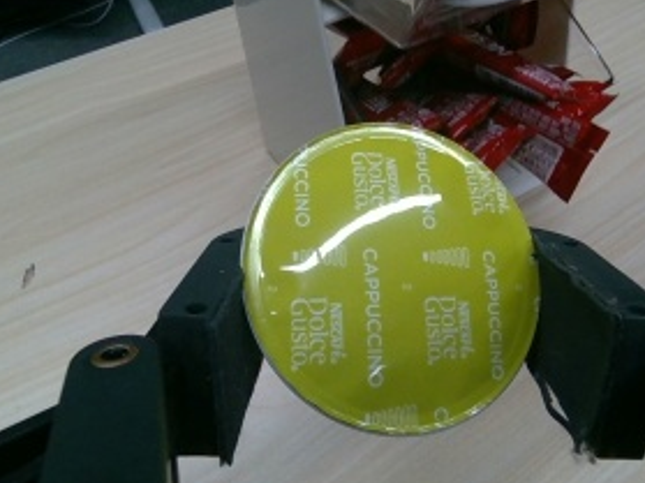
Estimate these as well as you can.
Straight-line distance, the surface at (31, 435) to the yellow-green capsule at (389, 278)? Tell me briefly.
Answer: Roughly 5.5 cm in a straight line.
